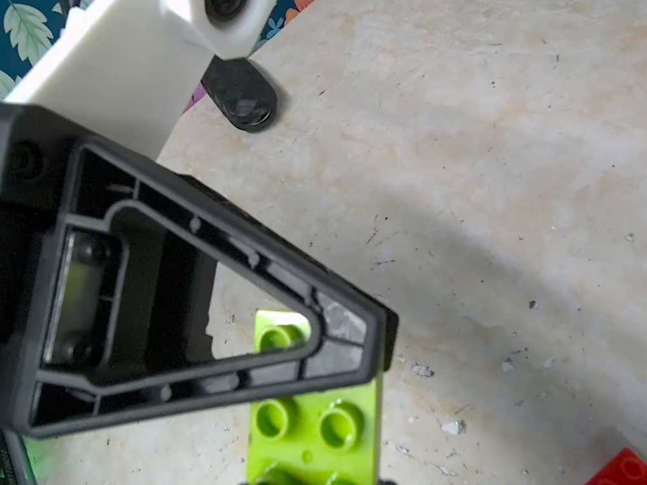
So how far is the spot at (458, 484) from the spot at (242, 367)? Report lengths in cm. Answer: 20.8 centimetres.
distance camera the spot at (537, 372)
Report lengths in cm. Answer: 26.5 centimetres.
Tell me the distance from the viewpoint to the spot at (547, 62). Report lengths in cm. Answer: 42.3 centimetres.
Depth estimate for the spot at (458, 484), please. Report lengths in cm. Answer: 24.2 centimetres.
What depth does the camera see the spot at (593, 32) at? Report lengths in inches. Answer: 16.9 inches.
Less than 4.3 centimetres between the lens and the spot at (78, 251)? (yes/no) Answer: No.
